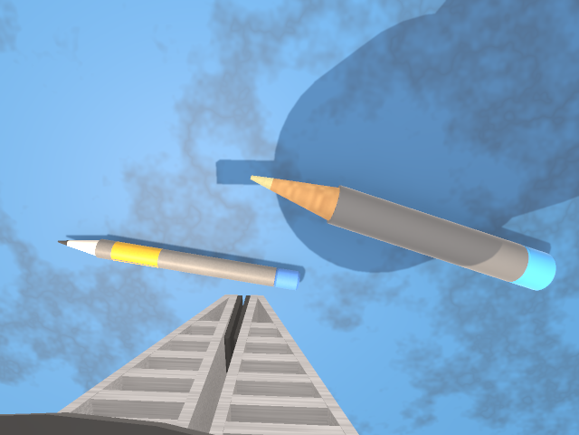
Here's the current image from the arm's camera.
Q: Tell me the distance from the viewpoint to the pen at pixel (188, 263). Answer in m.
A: 0.160
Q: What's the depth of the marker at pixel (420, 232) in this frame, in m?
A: 0.142
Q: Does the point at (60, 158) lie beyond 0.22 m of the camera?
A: no
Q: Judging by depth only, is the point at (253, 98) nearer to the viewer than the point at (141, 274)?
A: yes
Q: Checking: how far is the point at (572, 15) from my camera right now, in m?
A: 0.131
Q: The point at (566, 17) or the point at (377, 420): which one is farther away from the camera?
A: point at (377, 420)
